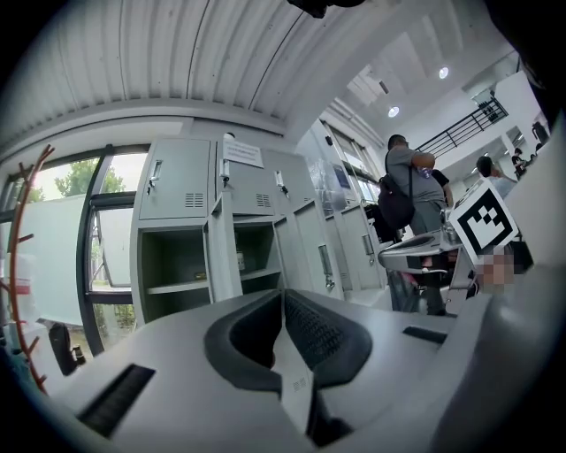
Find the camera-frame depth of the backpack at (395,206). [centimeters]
around 88.2 cm

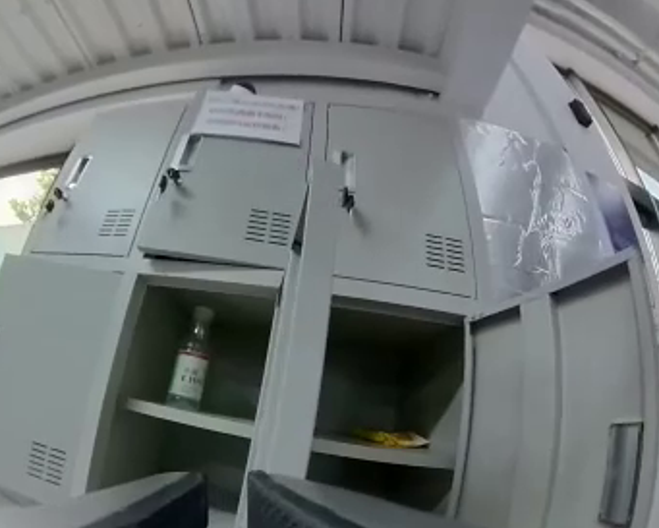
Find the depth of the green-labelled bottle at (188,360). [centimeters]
around 46.6 cm

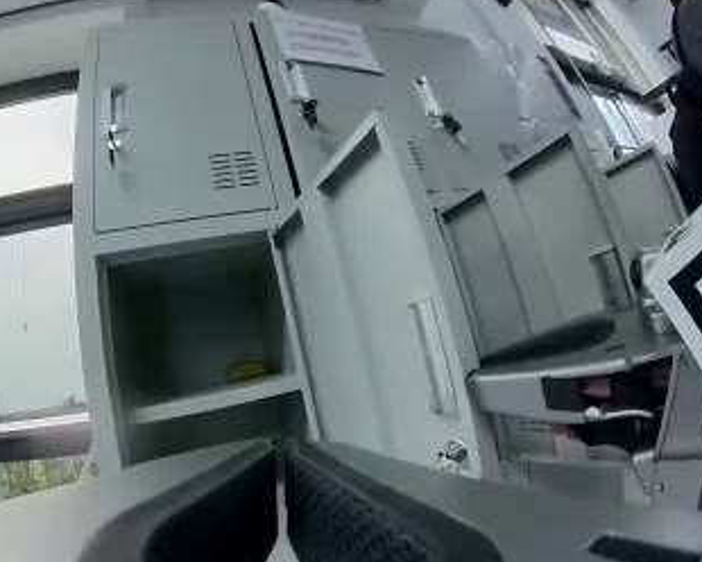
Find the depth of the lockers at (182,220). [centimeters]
around 42.9 cm

